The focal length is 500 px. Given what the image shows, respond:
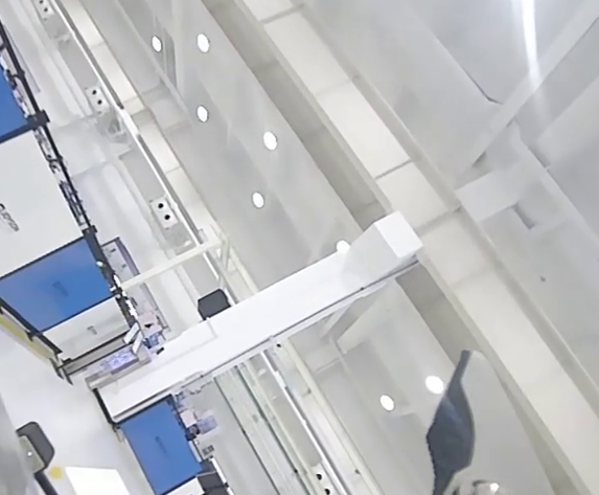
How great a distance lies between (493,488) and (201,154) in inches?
313.94

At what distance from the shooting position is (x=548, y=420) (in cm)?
545.0

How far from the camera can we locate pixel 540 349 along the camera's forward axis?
5758 millimetres

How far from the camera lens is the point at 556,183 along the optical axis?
5.306 metres

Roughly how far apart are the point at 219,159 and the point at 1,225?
15.534 ft

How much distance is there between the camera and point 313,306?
6334 mm

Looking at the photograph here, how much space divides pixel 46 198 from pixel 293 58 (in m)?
3.926

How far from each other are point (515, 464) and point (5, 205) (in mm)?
3720

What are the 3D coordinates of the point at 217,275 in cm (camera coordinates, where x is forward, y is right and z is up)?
(752.1, -120.4, -41.0)

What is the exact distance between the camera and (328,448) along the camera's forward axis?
7.435 m

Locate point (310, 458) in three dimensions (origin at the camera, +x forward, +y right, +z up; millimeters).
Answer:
(7404, 224, -3207)

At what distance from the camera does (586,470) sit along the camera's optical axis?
533.3 centimetres

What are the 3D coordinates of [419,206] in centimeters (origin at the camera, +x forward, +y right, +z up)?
(605.3, 132.1, 43.3)

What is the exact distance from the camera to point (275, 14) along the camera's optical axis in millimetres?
6598

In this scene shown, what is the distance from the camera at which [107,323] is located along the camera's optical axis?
5471mm

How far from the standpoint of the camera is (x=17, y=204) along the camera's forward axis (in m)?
3.269
